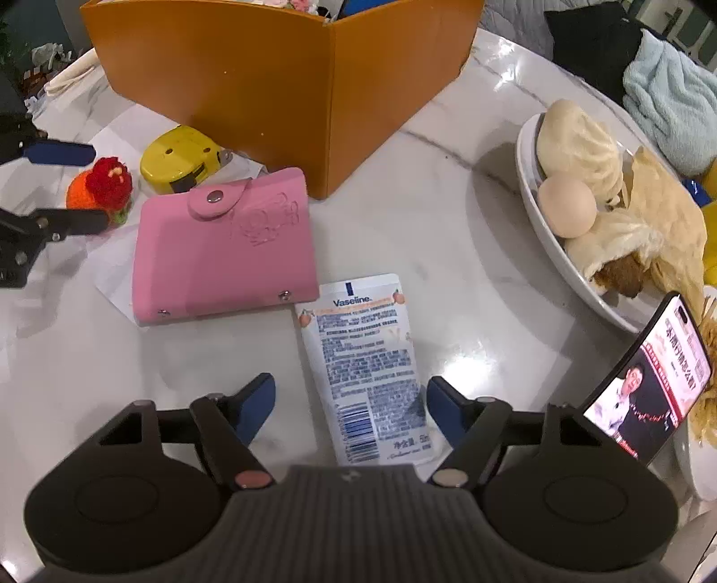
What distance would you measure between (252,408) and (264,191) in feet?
0.368

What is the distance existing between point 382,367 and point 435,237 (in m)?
0.091

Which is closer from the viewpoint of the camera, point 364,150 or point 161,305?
point 161,305

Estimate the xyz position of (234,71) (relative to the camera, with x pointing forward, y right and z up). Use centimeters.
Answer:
(13.2, -5.9, 11.6)

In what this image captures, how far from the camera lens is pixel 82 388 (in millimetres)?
149

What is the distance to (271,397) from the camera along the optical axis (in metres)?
0.130

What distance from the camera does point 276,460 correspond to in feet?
0.491

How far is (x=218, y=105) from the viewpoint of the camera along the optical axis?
0.165 m

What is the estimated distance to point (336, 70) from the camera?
0.111 m

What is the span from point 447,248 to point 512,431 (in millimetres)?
134

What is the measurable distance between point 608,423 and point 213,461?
7.18 inches

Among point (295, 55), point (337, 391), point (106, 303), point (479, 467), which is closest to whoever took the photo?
point (479, 467)

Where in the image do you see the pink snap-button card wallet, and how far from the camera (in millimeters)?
(223, 247), 160 millimeters

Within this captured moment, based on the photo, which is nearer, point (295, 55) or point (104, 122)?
point (295, 55)

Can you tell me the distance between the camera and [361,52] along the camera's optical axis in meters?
0.114

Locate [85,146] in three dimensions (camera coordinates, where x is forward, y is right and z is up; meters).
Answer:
(0.161, -0.187, 0.110)

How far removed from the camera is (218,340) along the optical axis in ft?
0.547

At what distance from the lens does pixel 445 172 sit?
0.217m
